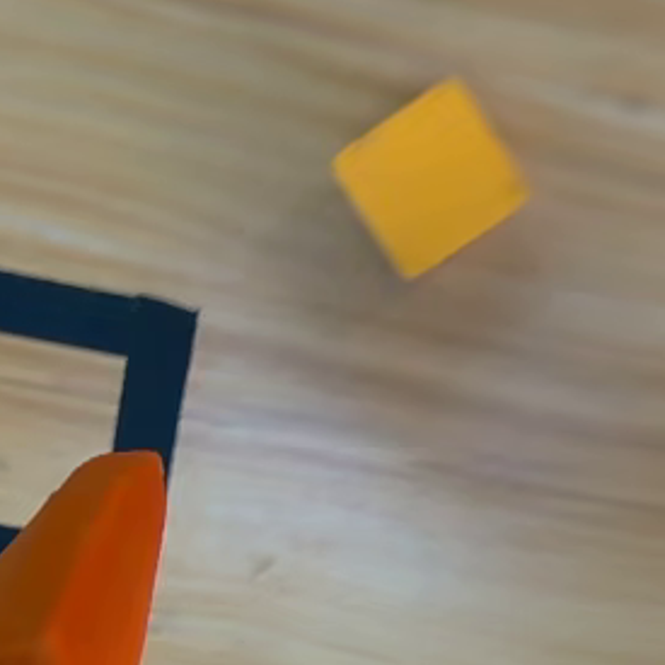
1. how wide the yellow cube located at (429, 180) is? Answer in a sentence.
I'd estimate 0.041 metres.
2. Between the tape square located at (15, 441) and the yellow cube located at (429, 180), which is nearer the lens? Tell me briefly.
The yellow cube, I think.
